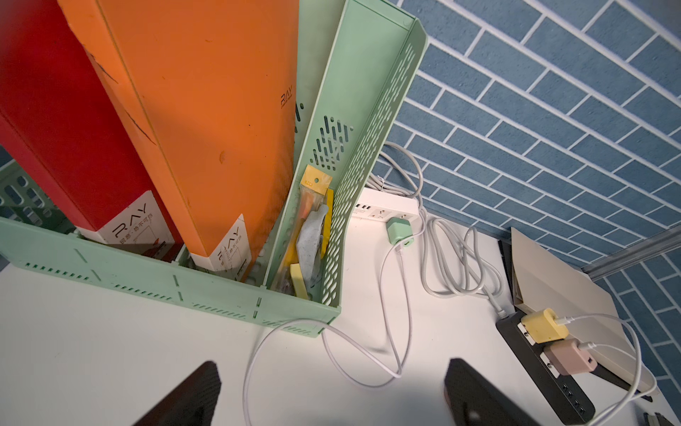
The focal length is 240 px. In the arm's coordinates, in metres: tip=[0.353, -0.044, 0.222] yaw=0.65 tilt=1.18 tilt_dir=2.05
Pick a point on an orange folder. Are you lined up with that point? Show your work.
Orange folder: pixel (195, 64)
Spot straight below the gripper: (257, 408)
Gap right in the image ≈ -0.099 m
Gap up in the image ≈ 0.149 m
Image right, in the arm's axes = (cos(yaw), sin(yaw)) = (cos(0.65), sin(0.65)) = (0.796, 0.605)
Image up, in the arm's axes = (-sin(yaw), cos(yaw)) = (-0.605, 0.796)
Move = gap right × image right + gap up × image up = -0.099 × (0.796, 0.605) + 0.149 × (-0.605, 0.796) = (-0.169, 0.059) m
New position = tip + move = (0.353, -0.044) + (-0.169, 0.059) = (0.184, 0.015) m
Distance to move = √((-0.169)² + 0.059²) = 0.179 m
Lined up (within 0.02 m)? 0.179 ≥ 0.02, so no
